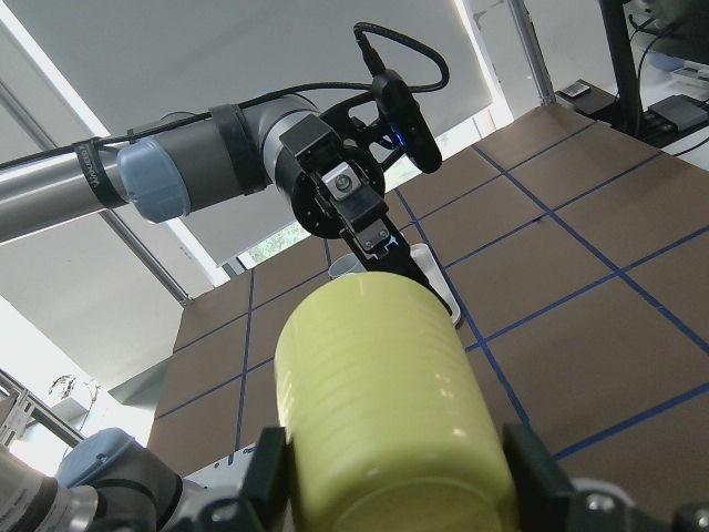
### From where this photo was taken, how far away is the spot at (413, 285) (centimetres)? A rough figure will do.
19

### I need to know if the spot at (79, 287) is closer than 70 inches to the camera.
no

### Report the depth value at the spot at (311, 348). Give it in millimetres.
160

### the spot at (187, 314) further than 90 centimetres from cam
yes

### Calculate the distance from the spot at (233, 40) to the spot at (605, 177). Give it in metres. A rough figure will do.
1.66

